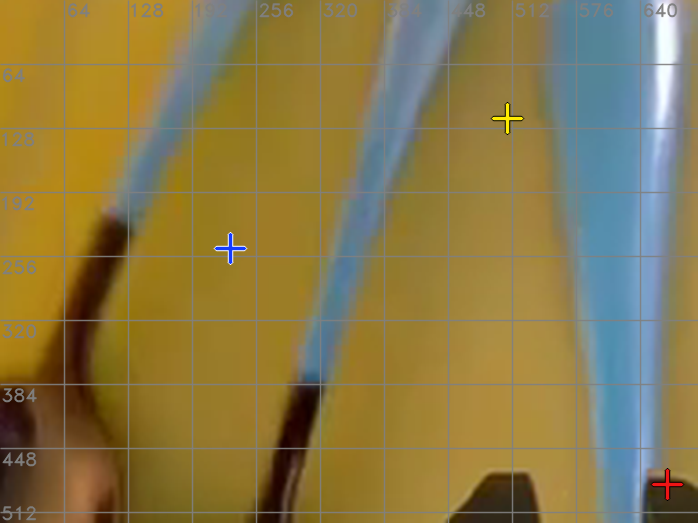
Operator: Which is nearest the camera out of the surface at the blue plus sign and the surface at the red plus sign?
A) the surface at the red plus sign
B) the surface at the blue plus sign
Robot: A)
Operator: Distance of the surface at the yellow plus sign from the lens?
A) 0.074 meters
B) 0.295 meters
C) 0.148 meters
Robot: C)
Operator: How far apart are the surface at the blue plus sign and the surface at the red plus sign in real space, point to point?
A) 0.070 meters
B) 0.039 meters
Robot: A)
